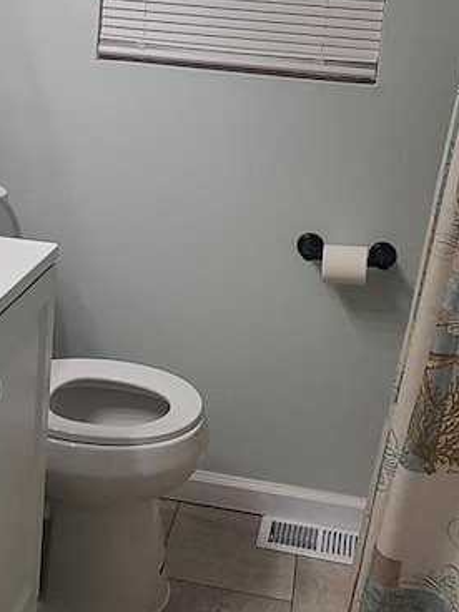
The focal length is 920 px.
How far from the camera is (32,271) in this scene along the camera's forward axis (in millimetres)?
1556

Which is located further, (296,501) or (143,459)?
(296,501)

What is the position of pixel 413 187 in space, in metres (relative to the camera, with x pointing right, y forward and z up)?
(0.45, 2.30, 0.30)

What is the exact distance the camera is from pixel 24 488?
1.70 metres

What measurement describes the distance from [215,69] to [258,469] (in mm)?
1084

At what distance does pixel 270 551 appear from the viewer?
97.8 inches

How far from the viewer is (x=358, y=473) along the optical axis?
2.57 m

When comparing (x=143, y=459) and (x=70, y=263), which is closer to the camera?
(x=143, y=459)

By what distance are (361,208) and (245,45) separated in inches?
19.9

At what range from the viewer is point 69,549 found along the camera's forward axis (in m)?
2.16

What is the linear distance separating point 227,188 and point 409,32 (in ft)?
1.96

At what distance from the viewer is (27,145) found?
2.40 m

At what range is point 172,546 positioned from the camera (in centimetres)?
247

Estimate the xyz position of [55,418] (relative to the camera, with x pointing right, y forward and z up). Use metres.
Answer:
(-0.38, 2.05, -0.24)

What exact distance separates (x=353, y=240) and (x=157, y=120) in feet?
1.92

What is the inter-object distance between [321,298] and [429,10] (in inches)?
30.3

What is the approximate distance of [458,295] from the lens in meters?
1.48

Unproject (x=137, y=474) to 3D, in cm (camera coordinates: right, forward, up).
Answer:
(-20, 201, -35)

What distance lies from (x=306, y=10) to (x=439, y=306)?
969 mm

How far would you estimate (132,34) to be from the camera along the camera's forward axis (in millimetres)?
2284
